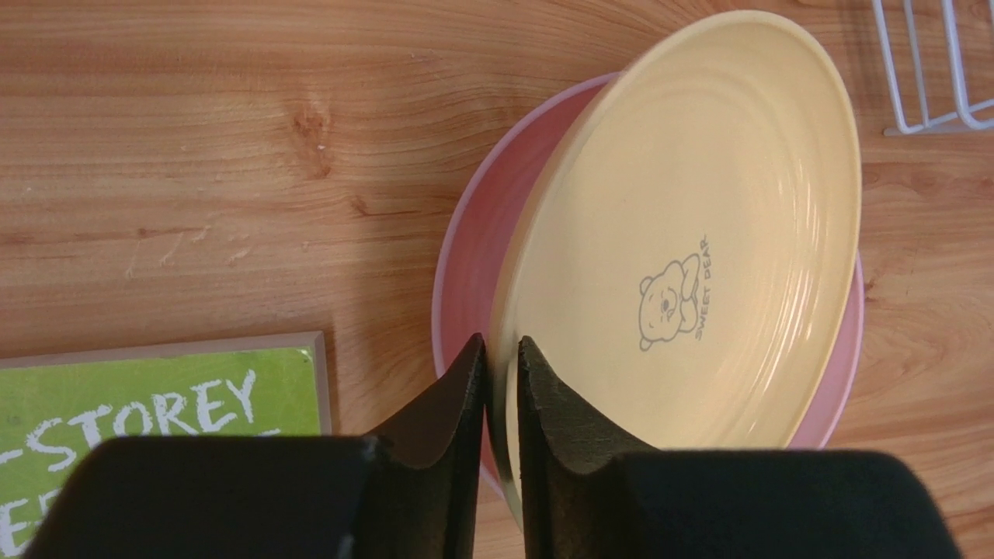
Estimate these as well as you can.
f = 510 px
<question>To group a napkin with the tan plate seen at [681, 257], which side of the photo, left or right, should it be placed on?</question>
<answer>Right.</answer>
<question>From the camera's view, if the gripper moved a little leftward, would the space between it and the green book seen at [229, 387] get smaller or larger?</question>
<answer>Smaller.</answer>
